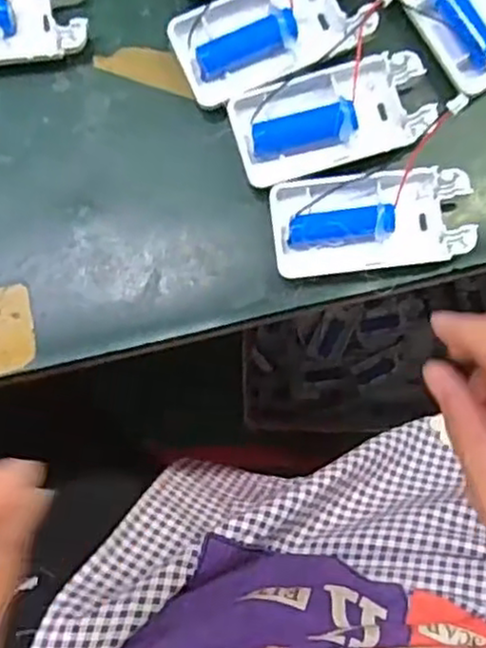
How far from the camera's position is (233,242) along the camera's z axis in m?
0.349

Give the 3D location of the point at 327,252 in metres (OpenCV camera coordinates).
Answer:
(0.040, -0.034, 0.336)

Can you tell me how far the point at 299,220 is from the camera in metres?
0.338

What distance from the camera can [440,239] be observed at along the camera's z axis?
1.120 ft

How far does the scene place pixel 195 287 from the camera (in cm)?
34.5

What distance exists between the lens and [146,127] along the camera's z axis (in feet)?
1.165

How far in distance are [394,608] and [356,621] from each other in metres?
0.033

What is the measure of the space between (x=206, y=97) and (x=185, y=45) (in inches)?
1.00

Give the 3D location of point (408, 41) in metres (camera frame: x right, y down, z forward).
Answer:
(0.082, -0.138, 0.358)

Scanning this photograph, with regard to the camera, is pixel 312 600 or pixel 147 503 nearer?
pixel 312 600

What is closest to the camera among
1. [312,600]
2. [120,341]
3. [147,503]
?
[120,341]

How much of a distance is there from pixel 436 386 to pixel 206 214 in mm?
140

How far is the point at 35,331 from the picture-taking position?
1.116 feet

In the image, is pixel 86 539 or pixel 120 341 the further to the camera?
pixel 86 539

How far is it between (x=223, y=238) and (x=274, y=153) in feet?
0.153

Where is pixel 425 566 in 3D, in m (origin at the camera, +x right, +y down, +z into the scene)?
(0.137, 0.182, 0.504)

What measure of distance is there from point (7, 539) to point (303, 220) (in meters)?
0.196

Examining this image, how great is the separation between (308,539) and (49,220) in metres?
0.321

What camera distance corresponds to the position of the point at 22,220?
34.8 cm

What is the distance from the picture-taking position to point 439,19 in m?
0.352

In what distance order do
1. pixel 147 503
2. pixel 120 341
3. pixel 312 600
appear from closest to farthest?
pixel 120 341
pixel 312 600
pixel 147 503

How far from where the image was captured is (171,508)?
539 millimetres
